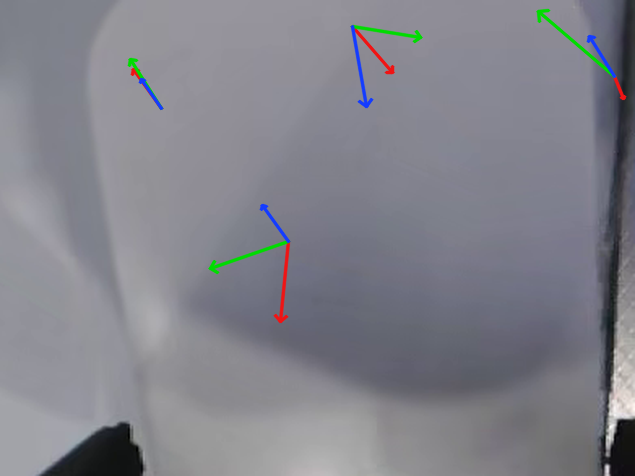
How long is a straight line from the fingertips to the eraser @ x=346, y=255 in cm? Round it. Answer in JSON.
{"value_cm": 4}
